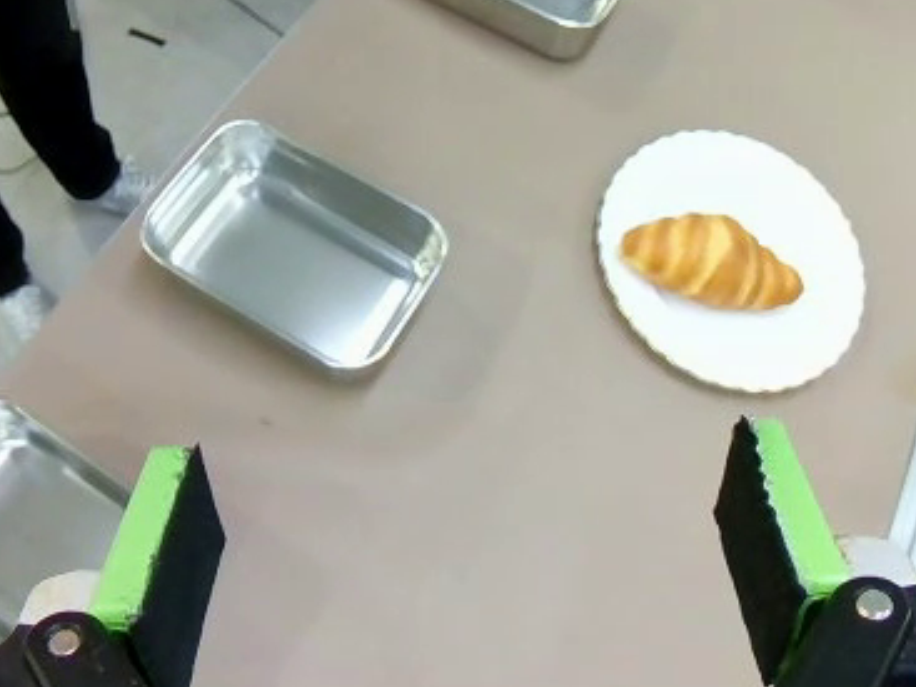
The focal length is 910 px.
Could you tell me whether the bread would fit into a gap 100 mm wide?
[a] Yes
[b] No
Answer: [a]
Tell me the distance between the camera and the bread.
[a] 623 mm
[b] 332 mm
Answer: [a]
